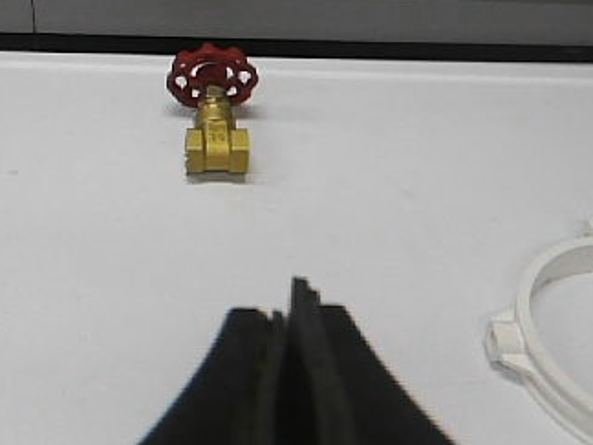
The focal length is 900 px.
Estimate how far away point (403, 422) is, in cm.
8.8
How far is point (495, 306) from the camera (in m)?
0.437
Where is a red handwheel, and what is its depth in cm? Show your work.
Location: (205, 66)
Opposite edges: (168, 77), (256, 70)
Apparent span = sqrt((256 - 168)^2 + (77 - 70)^2) = 88 px
Actual span: about 5.1 cm
Depth = focal length * actual span / apparent span = 900 * 5.1 / 88 = 52.2 cm
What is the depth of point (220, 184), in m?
0.487
